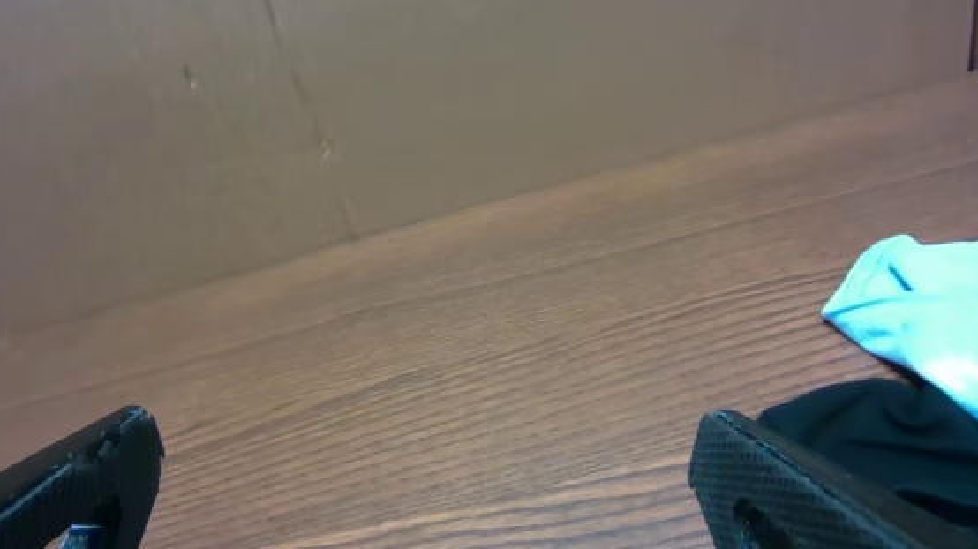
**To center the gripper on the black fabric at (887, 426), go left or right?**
right

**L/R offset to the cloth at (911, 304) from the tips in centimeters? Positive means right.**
25

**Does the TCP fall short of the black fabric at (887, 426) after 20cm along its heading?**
no

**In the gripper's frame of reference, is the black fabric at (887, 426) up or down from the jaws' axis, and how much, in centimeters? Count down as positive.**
12

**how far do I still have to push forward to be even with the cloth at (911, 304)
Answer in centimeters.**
19

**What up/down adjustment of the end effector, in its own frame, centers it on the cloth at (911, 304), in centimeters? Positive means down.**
9

